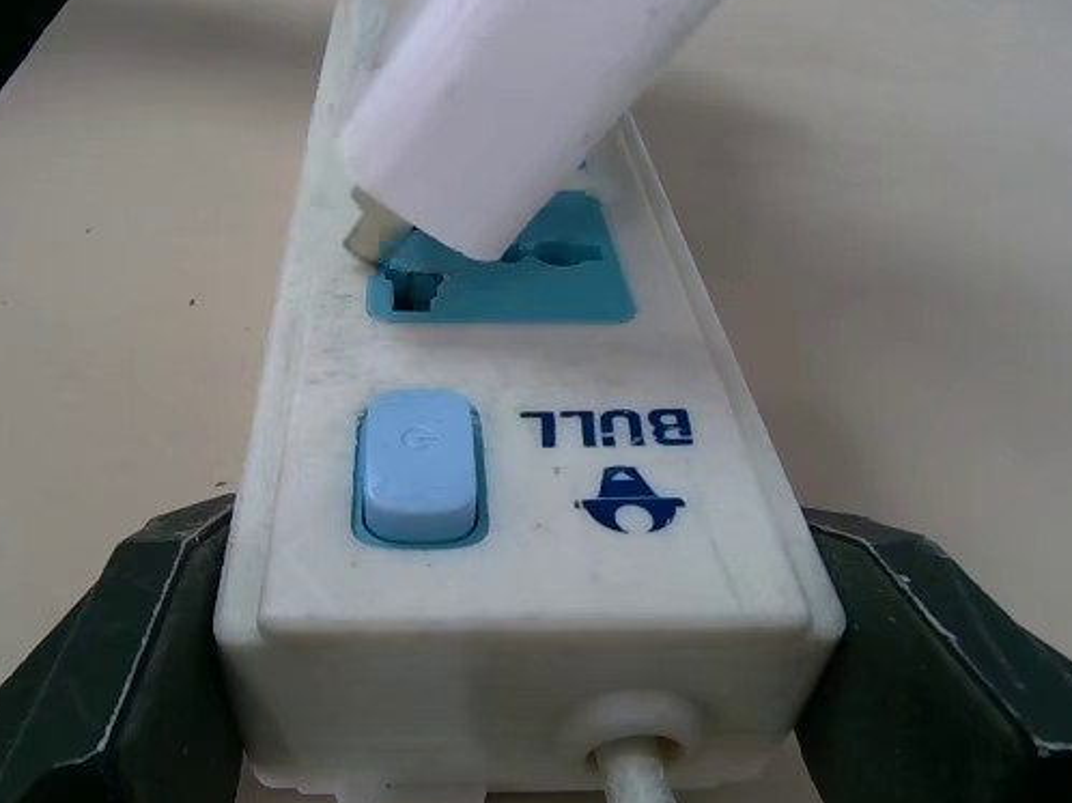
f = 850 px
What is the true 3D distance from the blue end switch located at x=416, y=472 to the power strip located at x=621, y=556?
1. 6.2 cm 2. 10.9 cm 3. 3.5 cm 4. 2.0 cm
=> 4
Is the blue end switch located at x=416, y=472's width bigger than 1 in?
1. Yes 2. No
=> 2
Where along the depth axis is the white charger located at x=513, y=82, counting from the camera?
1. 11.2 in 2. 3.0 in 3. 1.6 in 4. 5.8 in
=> 2
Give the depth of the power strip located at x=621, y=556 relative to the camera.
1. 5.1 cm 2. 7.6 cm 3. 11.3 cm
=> 2
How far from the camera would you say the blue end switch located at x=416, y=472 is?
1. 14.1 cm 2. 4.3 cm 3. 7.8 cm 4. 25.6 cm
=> 3
